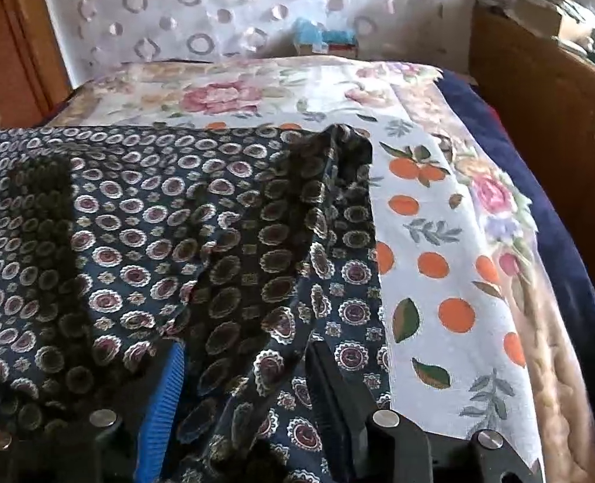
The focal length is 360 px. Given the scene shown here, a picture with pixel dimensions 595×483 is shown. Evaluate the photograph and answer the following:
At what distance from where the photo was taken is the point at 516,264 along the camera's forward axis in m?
0.481

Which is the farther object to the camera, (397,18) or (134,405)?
(397,18)

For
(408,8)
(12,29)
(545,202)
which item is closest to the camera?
(545,202)

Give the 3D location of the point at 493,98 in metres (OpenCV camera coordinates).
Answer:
(1.047, -0.744, 1.610)

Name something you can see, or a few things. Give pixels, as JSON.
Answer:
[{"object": "bedsheet", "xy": [440, 270]}]

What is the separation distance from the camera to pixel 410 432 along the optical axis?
71 millimetres

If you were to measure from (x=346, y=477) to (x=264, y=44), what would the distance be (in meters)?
2.129

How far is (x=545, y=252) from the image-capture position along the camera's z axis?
504 mm

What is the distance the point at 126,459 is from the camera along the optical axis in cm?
5.9

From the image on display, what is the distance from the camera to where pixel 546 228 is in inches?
21.11

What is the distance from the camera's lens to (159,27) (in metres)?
1.709

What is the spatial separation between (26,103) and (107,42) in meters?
1.065

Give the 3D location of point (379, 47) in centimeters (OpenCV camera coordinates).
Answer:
(50.2, -110.2, 184.4)

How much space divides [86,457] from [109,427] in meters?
0.011

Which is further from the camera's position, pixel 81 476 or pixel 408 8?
pixel 408 8

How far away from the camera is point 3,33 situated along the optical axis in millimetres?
762

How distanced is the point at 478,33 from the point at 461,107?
4.175 feet

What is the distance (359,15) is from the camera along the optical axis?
171.6 cm
